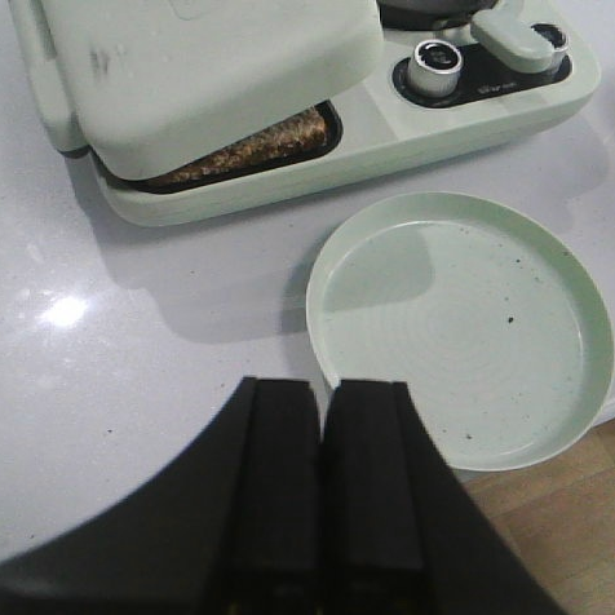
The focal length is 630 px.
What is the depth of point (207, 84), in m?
0.315
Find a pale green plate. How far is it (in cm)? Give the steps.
Position in the image: (446, 293)
Edge pixels: (331, 236), (597, 413)
Size in pixels = √((597 − 331)² + (413 − 236)²) = 320 px
Physical size ≈ 18.2 cm
Depth = focal length × physical size ÷ size in pixels = 630 × 18.2 ÷ 320 = 35.8 cm
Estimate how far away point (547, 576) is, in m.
1.055
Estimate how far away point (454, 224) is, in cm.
42.5
